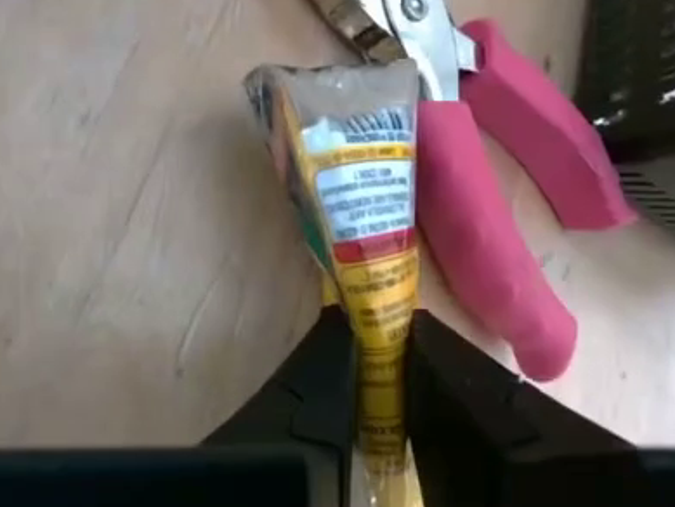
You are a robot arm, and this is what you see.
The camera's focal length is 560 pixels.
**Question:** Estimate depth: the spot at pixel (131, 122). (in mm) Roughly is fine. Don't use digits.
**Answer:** Ninety millimetres.

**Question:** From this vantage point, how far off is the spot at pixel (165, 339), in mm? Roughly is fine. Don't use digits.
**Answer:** Ninety-three millimetres.

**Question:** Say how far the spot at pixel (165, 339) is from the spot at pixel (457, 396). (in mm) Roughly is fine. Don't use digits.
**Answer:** Forty-nine millimetres.

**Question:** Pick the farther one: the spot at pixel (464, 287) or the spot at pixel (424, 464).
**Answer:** The spot at pixel (464, 287).

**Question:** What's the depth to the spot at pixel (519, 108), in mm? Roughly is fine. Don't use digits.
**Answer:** One hundred thirty-six millimetres.

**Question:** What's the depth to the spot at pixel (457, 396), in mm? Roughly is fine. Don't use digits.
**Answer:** Seventy-one millimetres.

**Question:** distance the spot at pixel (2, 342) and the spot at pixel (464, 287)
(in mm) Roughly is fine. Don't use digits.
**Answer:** Ninety-three millimetres.

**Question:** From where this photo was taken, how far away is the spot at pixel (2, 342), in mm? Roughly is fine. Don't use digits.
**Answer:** Eighty millimetres.

